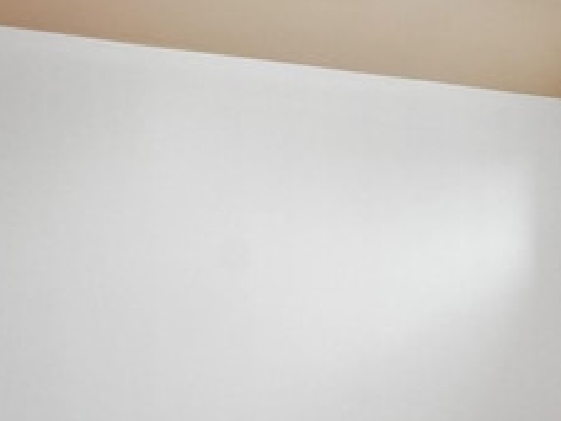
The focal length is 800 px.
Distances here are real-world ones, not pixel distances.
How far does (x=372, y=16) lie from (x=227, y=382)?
198 cm

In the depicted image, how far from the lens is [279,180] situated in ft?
14.0

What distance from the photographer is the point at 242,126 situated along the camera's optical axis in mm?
4260

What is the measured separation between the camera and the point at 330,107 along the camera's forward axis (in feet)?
14.4

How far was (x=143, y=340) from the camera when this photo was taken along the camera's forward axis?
4015 millimetres

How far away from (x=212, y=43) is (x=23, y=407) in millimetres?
1931

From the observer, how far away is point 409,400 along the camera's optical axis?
4.33 m

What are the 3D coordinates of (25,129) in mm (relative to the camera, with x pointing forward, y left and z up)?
(4001, 1113, 348)

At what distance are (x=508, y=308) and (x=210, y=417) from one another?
1.82 metres

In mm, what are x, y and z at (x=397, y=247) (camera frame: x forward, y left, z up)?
(4420, -658, -205)

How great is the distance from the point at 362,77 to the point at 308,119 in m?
0.40

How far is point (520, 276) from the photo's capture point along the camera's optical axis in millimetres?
4616

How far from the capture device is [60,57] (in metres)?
4.07

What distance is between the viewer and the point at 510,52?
439cm

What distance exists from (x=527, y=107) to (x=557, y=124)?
231mm

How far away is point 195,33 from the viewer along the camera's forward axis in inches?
162

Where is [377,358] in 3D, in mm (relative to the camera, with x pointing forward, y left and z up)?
(4307, -536, -808)

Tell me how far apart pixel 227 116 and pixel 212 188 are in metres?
0.37
